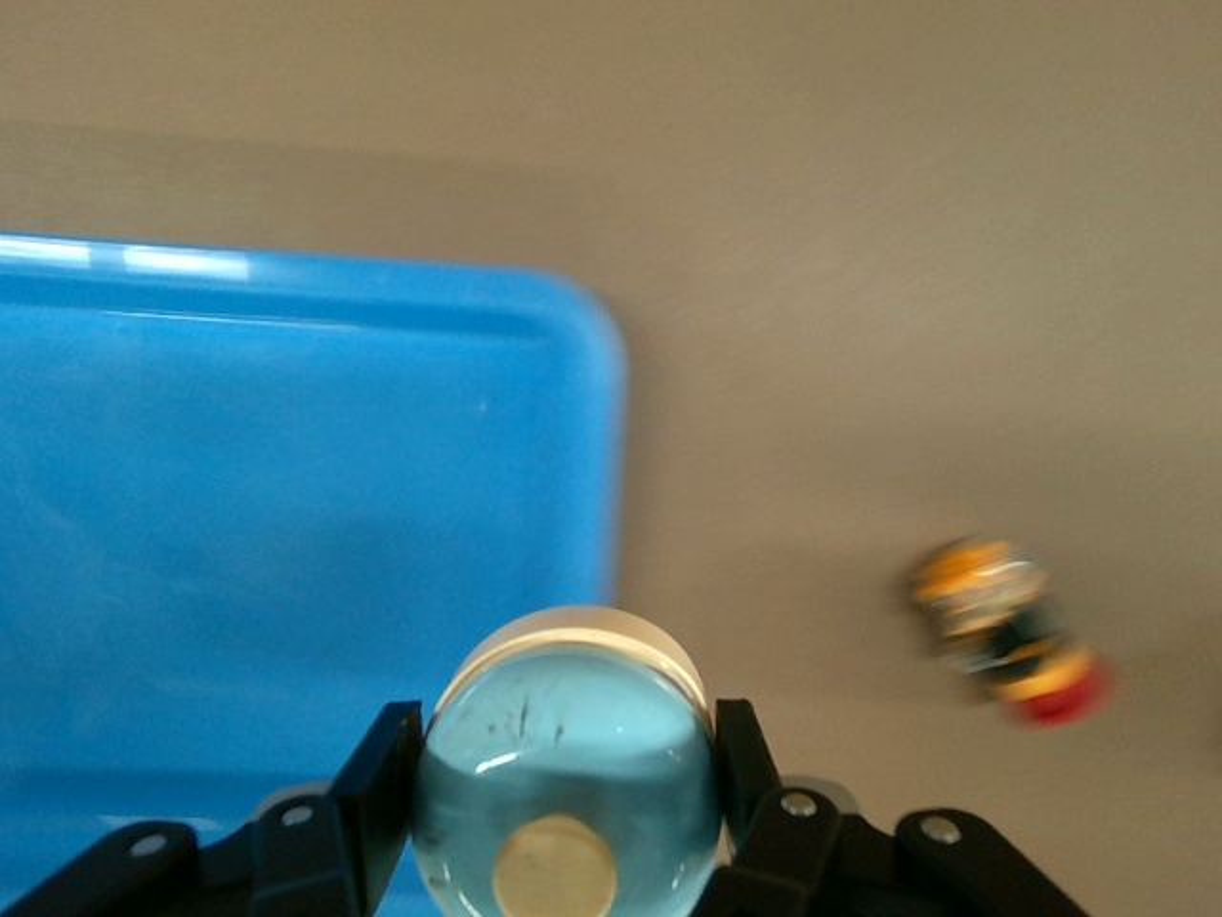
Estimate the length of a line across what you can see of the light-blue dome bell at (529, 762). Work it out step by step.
True size ≈ 5.3 cm
Edge pixels: (421, 762), (715, 762)
Apparent size = 715 - 421 = 294 px
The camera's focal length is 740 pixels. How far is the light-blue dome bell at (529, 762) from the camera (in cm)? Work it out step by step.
Depth = focal length · true size / apparent size = 740 · 5.3 / 294 = 13.3 cm
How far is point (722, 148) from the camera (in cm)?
28.2
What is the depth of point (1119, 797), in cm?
34.5
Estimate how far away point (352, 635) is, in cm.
30.3
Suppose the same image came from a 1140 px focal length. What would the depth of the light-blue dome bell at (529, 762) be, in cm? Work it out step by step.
Depth = focal length · true size / apparent size = 1140 · 5.3 / 294 = 20.6 cm
